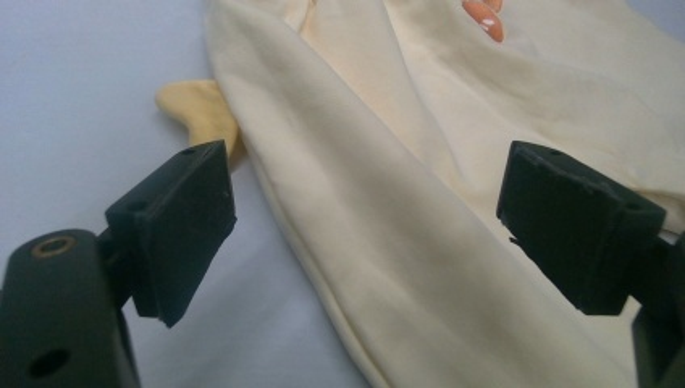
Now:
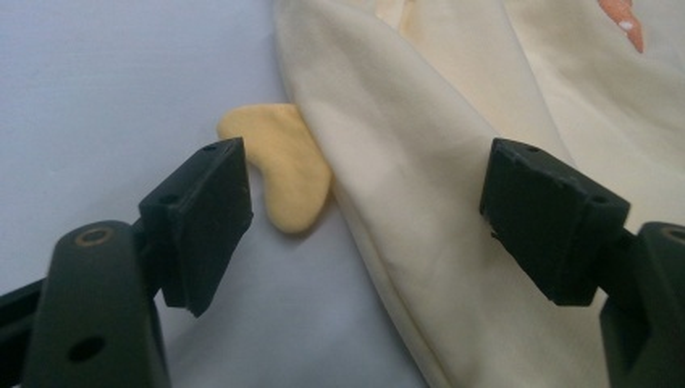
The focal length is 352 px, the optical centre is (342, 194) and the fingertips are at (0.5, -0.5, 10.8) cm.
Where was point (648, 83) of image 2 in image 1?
[503, 64]
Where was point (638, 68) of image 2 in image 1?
[495, 53]
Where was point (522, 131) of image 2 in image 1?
[395, 109]
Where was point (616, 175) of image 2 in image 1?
[477, 132]
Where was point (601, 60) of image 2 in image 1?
[468, 48]
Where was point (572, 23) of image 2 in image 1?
[444, 21]
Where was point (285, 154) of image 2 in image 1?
[204, 114]
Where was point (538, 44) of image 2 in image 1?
[422, 37]
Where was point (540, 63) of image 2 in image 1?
[423, 51]
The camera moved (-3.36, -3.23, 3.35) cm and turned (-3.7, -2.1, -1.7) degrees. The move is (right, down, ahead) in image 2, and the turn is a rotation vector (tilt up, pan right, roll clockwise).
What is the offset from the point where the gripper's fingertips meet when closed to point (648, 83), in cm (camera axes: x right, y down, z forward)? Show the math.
In image 1: (503, 64)
Lens distortion: small
Without the rotation = (503, 64) rotated by (3.7, 2.1, 1.7) degrees = (528, 40)
Disparity in x = 528 - 648 = -120 px
Pixels from centre = 528 - 342 = 186 px
Depth = (focal length * move right - pixels from centre * move ahead) / disparity = (352 * (-3.36) - 186 * 3.35) / (-120) = (-1182.72 - 623.1) / (-120) = -1805.82 / (-120) = 15.0 cm
Right of the camera ~ 13.2 cm
Down from the camera ~ -4.8 cm
From the fingertips = (right, down, depth) - fingertips = (13.2, -4.8, 15.0) - (0.5, -0.5, 10.8) = (12.7, -4.3, 4.2) cm
Between the fingers? no
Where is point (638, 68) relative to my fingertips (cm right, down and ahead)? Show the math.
In image 1: (495, 53)
Lens distortion: small
Without the rotation = (495, 53) rotated by (3.7, 2.1, 1.7) degrees = (520, 28)
Disparity in x = 520 - 638 = -118 px
Pixels from centre = 520 - 342 = 178 px
Depth = (focal length * move right - pixels from centre * move ahead) / disparity = (352 * (-3.36) - 178 * 3.35) / (-118) = (-1182.72 - 596.3) / (-118) = -1779.02 / (-118) = 15.1 cm
Right of the camera ~ 12.9 cm
Down from the camera ~ -5.5 cm
From the fingertips = (right, down, depth) - fingertips = (12.9, -5.5, 15.1) - (0.5, -0.5, 10.8) = (12.4, -5.0, 4.3) cm
Between the fingers? no
